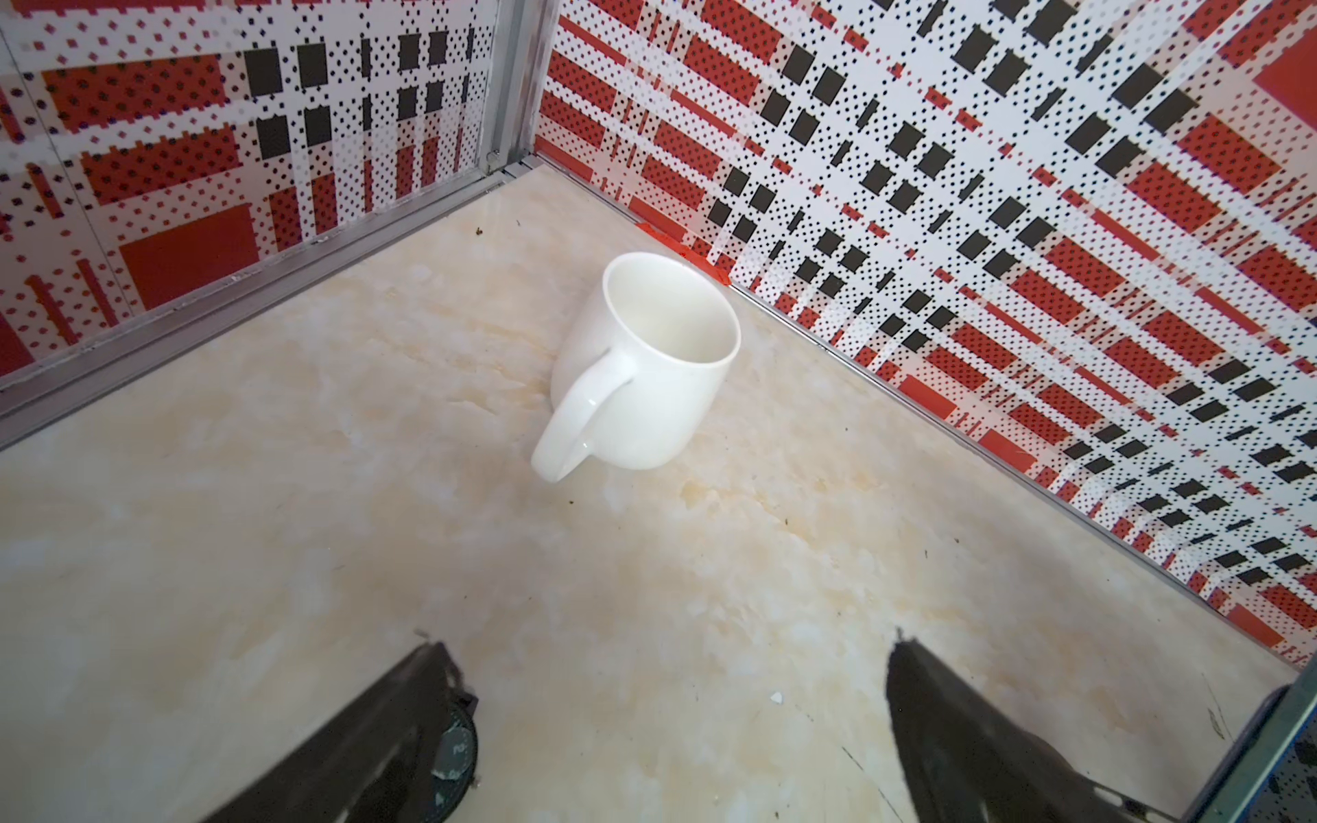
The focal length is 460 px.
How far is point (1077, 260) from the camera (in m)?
0.41
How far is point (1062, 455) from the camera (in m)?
0.53
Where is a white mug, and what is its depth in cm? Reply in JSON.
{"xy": [674, 321], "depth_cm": 28.1}
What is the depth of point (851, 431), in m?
0.41
